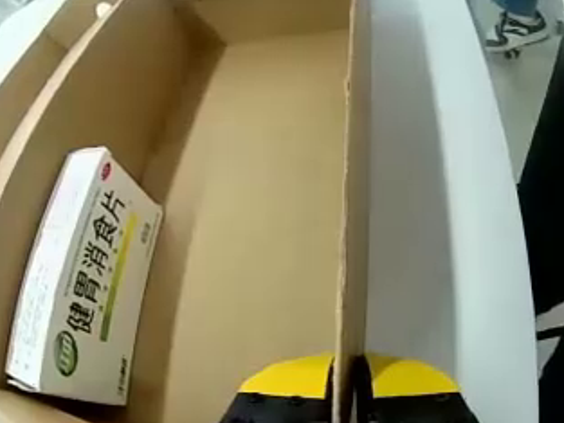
[request] If you stretched a string from the spot at pixel (172, 72) straight to the spot at pixel (136, 386), how long would it be?
[reply] 215 mm
[request] If you stretched a string from the spot at pixel (58, 153) straight to the spot at pixel (323, 60), how long would it be?
[reply] 181 mm
[request] If you stretched a string from the spot at pixel (109, 177) straight to the spot at pixel (420, 272), how long would it be?
[reply] 155 mm
[request] Find which of the spot at pixel (323, 60) and the spot at pixel (420, 272) lies farther from the camera.
[reply] the spot at pixel (323, 60)
[request] Is the camera more than 470 mm away from the spot at pixel (172, 72)? (yes/no)
[reply] no
